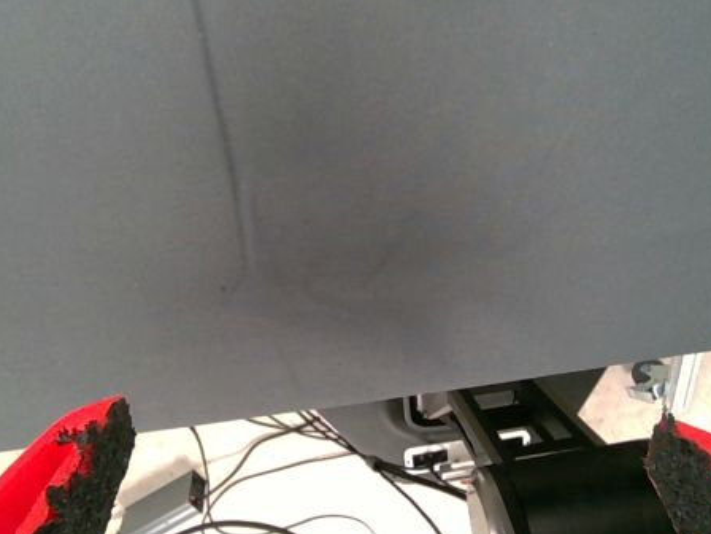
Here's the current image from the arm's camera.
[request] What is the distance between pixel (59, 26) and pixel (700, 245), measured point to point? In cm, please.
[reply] That's roughly 24.7 centimetres.
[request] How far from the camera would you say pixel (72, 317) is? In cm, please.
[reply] 23.1 centimetres, roughly.
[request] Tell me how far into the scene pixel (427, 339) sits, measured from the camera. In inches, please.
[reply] About 10.0 inches.
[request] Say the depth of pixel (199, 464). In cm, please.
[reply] The camera is 119.4 centimetres from pixel (199, 464).
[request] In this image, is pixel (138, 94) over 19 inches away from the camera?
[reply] No.
